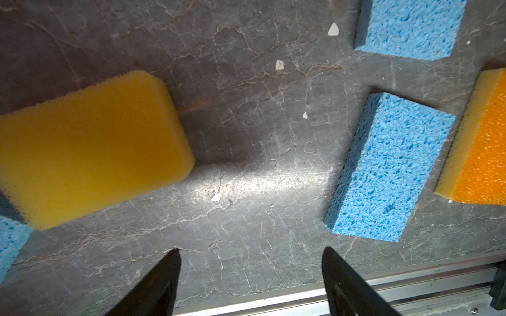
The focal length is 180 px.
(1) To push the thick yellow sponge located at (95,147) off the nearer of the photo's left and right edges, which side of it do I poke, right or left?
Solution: right
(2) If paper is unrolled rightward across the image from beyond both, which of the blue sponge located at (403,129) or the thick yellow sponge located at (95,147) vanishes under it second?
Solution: the blue sponge
